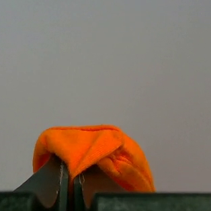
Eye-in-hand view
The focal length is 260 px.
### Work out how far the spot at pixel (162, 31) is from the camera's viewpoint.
Around 46.2 cm.

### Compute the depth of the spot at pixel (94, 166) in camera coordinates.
Around 10.2 cm.

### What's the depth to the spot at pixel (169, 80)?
Around 49.0 cm.

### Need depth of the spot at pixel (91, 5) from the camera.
Around 45.5 cm.

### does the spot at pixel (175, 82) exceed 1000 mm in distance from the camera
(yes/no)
No.

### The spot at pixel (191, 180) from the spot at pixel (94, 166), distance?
Around 48.7 cm.

